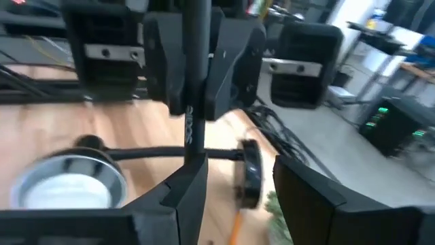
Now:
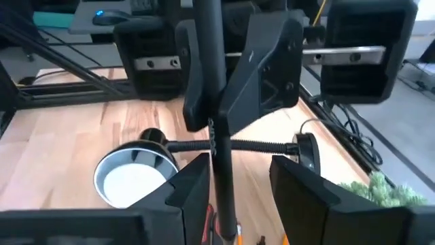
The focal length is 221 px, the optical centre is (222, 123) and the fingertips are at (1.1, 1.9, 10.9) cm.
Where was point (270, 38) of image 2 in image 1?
[239, 41]
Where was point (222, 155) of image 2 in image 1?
[196, 145]
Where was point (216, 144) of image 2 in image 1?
[192, 132]
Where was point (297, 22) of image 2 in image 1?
[261, 31]
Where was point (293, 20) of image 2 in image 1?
[259, 29]
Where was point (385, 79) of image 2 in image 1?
[320, 89]
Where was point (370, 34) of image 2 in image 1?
[312, 52]
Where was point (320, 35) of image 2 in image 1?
[270, 47]
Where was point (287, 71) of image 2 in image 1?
[249, 74]
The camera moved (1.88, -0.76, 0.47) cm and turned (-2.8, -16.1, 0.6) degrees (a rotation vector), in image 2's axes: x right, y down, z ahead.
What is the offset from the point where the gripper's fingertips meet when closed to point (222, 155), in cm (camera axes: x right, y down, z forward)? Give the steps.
In image 1: (196, 145)
Lens distortion: small
With the camera's turn undone = (196, 145) rotated by (2.8, 16.1, -0.6) degrees = (259, 134)
Parallax in x = 259 - 222 = 37 px
Pixels from centre = 259 - 222 = 37 px
Depth = (focal length × move right - pixels from centre × move ahead) / parallax = (221 × 1.88 - 37 × 0.47) / 37 = (415.48 - 17.39) / 37 = 398.09 / 37 = 10.8 cm
Right of the camera = (x - centre x) × depth / focal length = (222 - 222) × 10.8 / 221 = 0.0 cm
Down from the camera = (y - centre y) × depth / focal length = (155 - 123) × 10.8 / 221 = 1.6 cm
From the fingertips = (right, down, depth) - fingertips = (0.0, 1.6, 10.8) - (1.1, 1.9, 10.9) = (-1.1, -0.3, -0.1) cm
Would closing now pinch that exact spot? yes
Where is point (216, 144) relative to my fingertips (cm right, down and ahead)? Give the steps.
In image 1: (192, 132)
Lens distortion: small
With the camera's turn undone = (192, 132) rotated by (2.8, 16.1, -0.6) degrees = (255, 121)
Parallax in x = 255 - 216 = 39 px
Pixels from centre = 255 - 222 = 33 px
Depth = (focal length × move right - pixels from centre × move ahead) / parallax = (221 × 1.88 - 33 × 0.47) / 39 = (415.48 - 15.51) / 39 = 399.97 / 39 = 10.3 cm
Right of the camera = (x - centre x) × depth / focal length = (216 - 222) × 10.3 / 221 = -0.3 cm
Down from the camera = (y - centre y) × depth / focal length = (144 - 123) × 10.3 / 221 = 1.0 cm
From the fingertips = (right, down, depth) - fingertips = (-0.3, 1.0, 10.3) - (1.1, 1.9, 10.9) = (-1.4, -0.9, -0.6) cm
Would closing now pinch that exact spot? maybe
